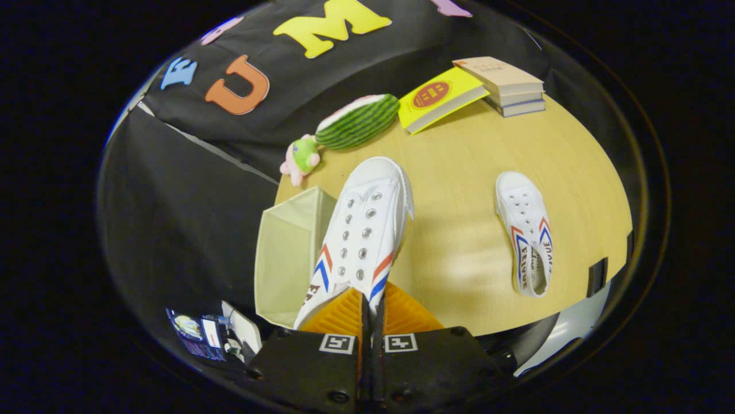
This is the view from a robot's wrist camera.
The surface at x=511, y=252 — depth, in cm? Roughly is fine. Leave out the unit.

24

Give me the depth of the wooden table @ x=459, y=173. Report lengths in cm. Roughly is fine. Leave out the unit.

36

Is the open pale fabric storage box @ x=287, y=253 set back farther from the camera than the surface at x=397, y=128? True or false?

false

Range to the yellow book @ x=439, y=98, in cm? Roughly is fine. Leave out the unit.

39

